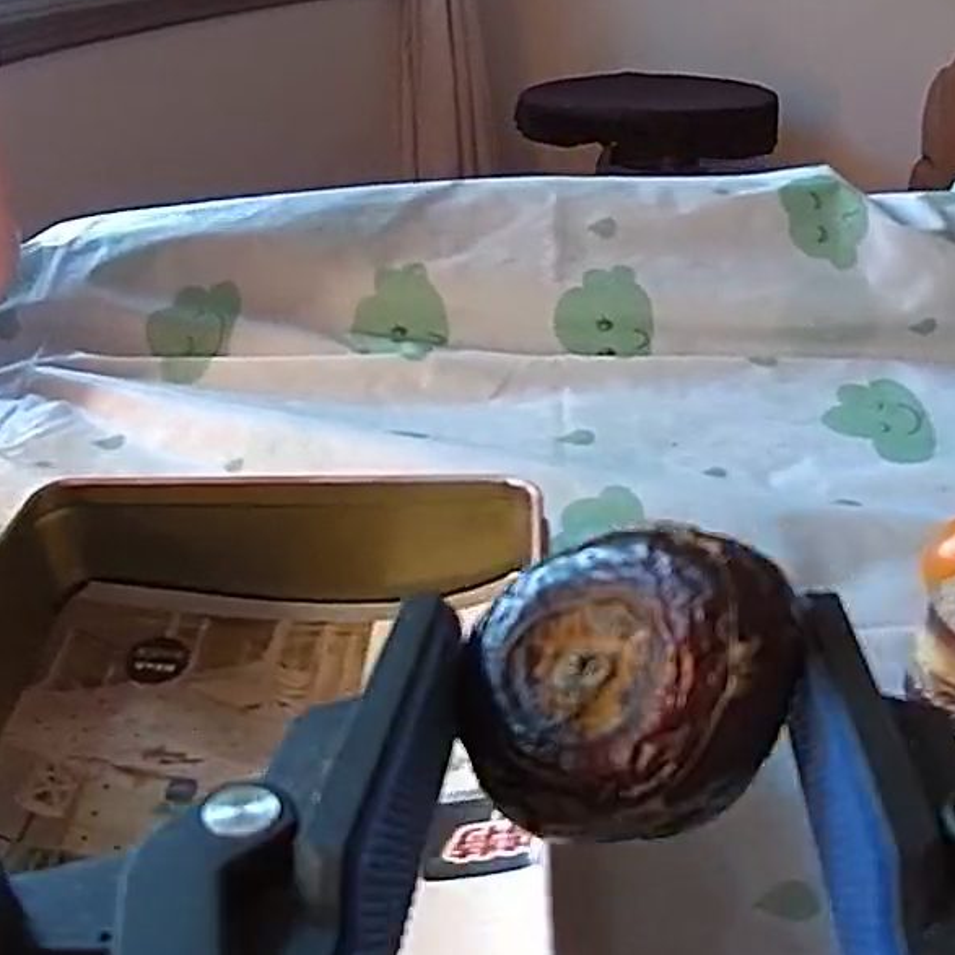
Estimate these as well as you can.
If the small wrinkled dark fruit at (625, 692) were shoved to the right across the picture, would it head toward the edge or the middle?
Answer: the edge
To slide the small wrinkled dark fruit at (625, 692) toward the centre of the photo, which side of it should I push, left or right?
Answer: right
